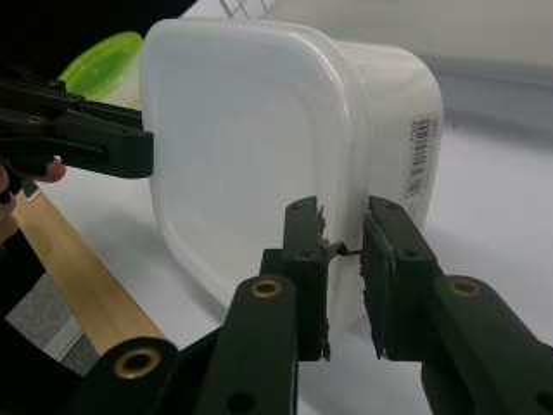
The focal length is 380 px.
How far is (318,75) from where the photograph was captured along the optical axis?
95 mm

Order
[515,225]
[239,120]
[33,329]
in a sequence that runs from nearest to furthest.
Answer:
[239,120]
[515,225]
[33,329]

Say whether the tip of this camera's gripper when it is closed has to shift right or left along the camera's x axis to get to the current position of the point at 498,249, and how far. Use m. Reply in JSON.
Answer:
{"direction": "right", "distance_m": 0.087}

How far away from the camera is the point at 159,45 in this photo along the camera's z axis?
17.4cm

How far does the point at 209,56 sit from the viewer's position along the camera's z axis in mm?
145

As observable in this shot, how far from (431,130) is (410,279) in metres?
0.071

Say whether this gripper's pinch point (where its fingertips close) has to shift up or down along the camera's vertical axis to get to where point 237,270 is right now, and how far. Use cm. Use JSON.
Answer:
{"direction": "down", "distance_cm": 2.3}

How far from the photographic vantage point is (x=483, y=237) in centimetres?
17.6

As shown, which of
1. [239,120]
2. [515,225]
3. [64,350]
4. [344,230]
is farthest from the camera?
[64,350]

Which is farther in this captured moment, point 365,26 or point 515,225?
point 365,26

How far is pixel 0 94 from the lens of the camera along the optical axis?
19.5 centimetres

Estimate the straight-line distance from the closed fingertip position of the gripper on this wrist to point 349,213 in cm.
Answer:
1.3

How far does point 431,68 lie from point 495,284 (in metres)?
0.154

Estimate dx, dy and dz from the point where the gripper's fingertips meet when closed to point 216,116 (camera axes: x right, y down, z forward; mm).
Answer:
(-43, -44, 46)

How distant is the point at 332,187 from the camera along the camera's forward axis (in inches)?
3.88

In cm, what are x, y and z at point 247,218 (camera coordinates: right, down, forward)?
(-1.2, 0.5, 16.4)

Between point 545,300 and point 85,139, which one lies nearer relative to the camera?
point 545,300

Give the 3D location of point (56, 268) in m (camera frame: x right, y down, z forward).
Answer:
(-0.178, 0.050, 0.321)

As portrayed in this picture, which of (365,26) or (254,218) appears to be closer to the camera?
(254,218)

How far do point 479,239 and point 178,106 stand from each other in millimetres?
157

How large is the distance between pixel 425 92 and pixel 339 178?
5.1 cm

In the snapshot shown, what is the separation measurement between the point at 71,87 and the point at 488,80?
0.365m

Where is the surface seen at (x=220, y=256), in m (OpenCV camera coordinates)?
(-0.027, 0.024, 0.189)

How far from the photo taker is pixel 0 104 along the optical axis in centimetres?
19.7

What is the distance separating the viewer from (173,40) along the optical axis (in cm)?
16.6

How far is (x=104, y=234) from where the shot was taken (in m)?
0.314

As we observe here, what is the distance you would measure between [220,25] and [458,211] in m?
0.144
